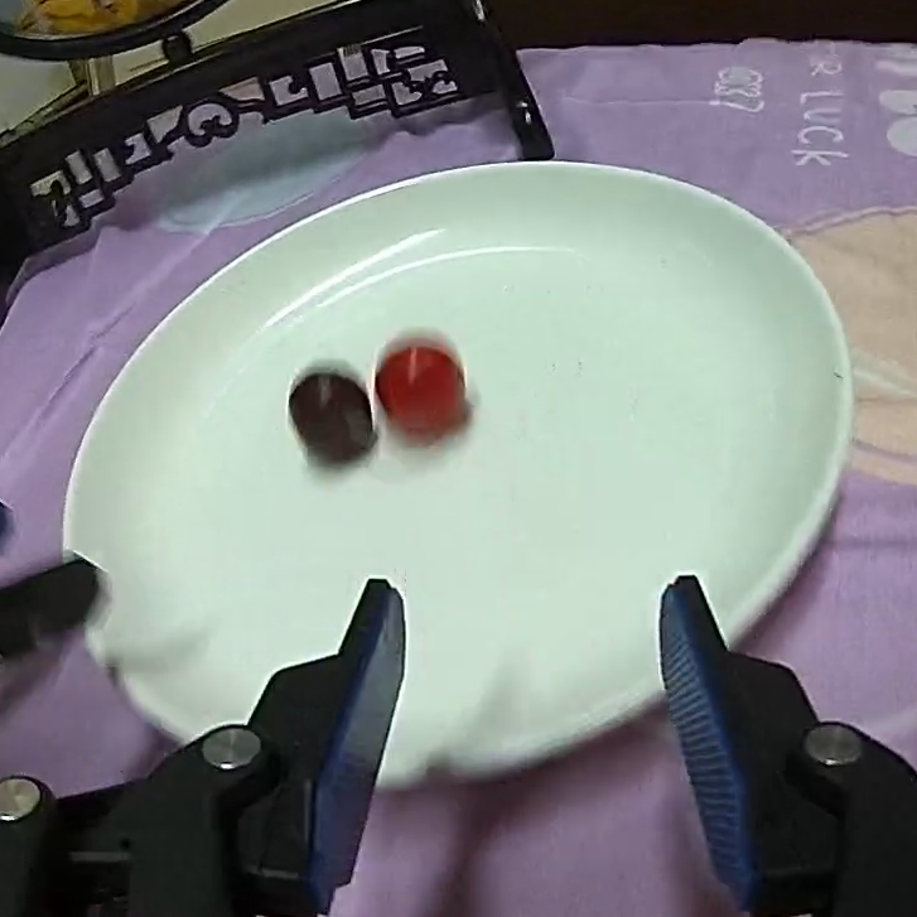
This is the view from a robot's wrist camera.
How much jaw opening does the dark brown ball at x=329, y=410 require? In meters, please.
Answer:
approx. 0.026 m
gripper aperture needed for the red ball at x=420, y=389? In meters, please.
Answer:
approx. 0.028 m
